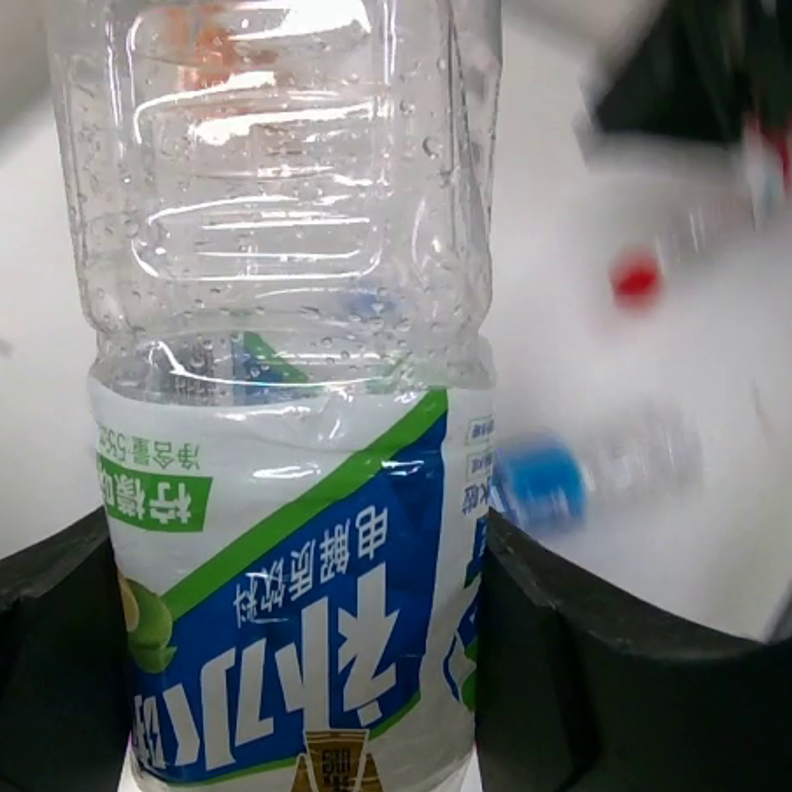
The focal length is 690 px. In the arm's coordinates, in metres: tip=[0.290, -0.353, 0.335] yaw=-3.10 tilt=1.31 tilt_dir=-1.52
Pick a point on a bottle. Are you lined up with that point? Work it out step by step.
Bottle: at (277, 565)
Going straight down, the gripper lands at: (336, 661)
Offset right in the picture ≈ 0.000 m
Offset up in the picture ≈ -0.027 m (measured in the arm's xy plane; from this camera angle, the point appears above the landing spot)
Picture right, in the arm's axes = (cos(yaw), sin(yaw)) = (cos(-3.10), sin(-3.10)) = (-0.999, -0.042)
Picture up, in the arm's axes = (-sin(yaw), cos(yaw)) = (0.042, -0.999)
Move = offset right × picture right + offset up × picture up = 0.000 × (-0.999, -0.042) + (-0.027) × (0.042, -0.999) = (-0.001, 0.027) m
Target = tip + move = (0.290, -0.353) + (-0.001, 0.027) = (0.289, -0.326) m
Distance to move = √((-0.001)² + 0.027²) = 0.027 m
Lined up (within 0.02 m)? 0.027 ≥ 0.02, so no
